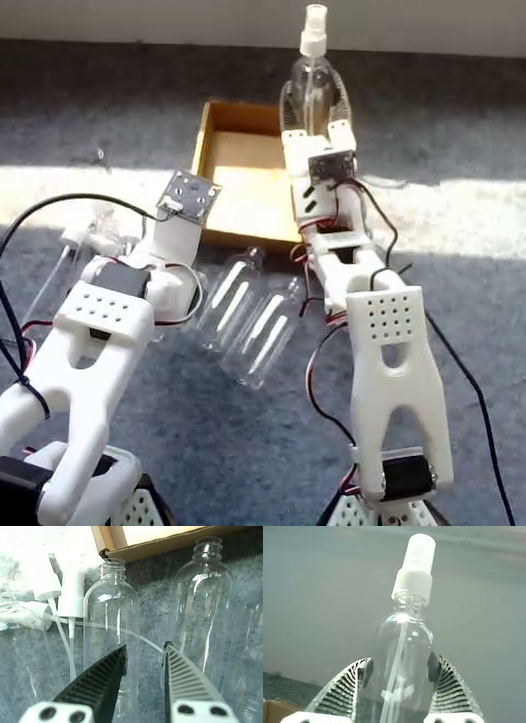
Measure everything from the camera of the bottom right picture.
**Tell me how far it is between pixel column 269, row 551 and pixel column 322, row 671. (in cm) Answer in a sentence.**
Pixel column 269, row 551 and pixel column 322, row 671 are 20.3cm apart.

**From the camera's point of view, is pixel column 368, row 602 more than 20cm away?**
Yep

**Not the pixel distance, the real one: how far is pixel column 495, row 705 from pixel column 368, row 602? (in cm) Answer in a sentence.**
The distance of pixel column 495, row 705 from pixel column 368, row 602 is about 23.1cm.

**How far back from the lens is pixel column 269, row 551? (in cm) Answer in a sentence.**
From the viewpoint of this photo, pixel column 269, row 551 is 28.3cm away.

**I want to know how far pixel column 491, row 578 is from the camera. (in cm) Answer in a sentence.**
Measured from the camera, pixel column 491, row 578 is 24.5cm away.

**Would you say pixel column 322, row 671 lies more than 64cm from where the camera is?**
Nope

